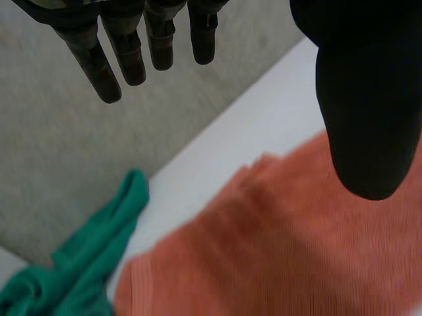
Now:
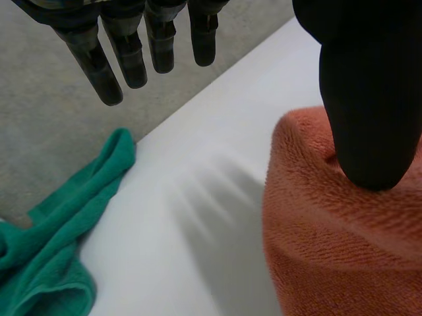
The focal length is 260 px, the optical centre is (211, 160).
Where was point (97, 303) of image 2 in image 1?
out of view
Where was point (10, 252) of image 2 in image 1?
[44, 294]
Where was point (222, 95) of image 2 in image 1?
[224, 133]
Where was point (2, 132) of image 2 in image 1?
[27, 181]
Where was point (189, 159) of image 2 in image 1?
[200, 197]
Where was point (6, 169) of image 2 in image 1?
[30, 215]
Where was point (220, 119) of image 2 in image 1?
[225, 157]
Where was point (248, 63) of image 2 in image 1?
[246, 102]
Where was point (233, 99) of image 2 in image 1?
[235, 138]
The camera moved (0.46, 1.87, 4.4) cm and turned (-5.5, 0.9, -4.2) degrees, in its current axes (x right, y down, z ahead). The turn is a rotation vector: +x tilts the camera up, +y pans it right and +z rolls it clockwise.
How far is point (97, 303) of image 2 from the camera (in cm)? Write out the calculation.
Match in image 1: out of view, so can't triangulate
Depth by eye ≈ 25.5 cm
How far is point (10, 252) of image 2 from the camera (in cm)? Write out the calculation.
Match in image 1: (44, 294)
Lens distortion: small
Without the rotation = (44, 294) rotated by (5.5, -0.9, 4.2) degrees = (37, 253)
Disparity in x = 37 − 10 = 27 px
Pixels from centre = 37 − 211 = -174 px
Depth = (focal length × move right − pixels from centre × move ahead) / disparity = (260 × 0.46 − (-174) × 4.4) / 27 = (119.6 − (-765.6)) / 27 = 885.2 / 27 = 32.8 cm
